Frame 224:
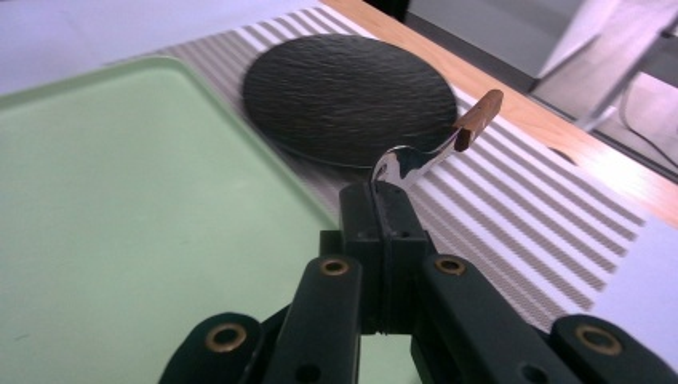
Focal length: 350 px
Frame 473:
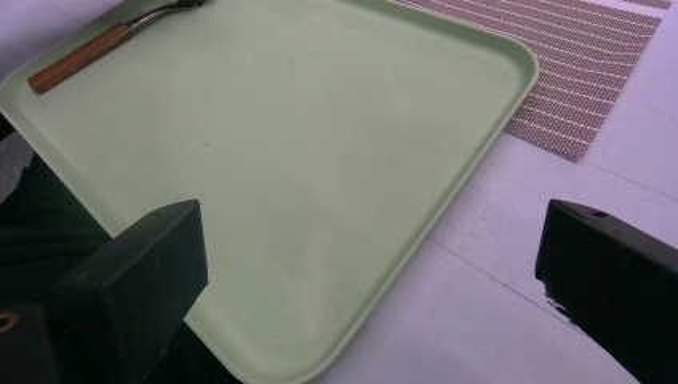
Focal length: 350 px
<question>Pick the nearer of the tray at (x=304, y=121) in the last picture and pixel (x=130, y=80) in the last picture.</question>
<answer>the tray at (x=304, y=121) in the last picture</answer>
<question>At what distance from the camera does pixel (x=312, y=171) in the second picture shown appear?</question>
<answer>221 mm</answer>
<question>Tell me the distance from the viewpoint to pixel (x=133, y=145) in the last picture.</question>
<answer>257 mm</answer>
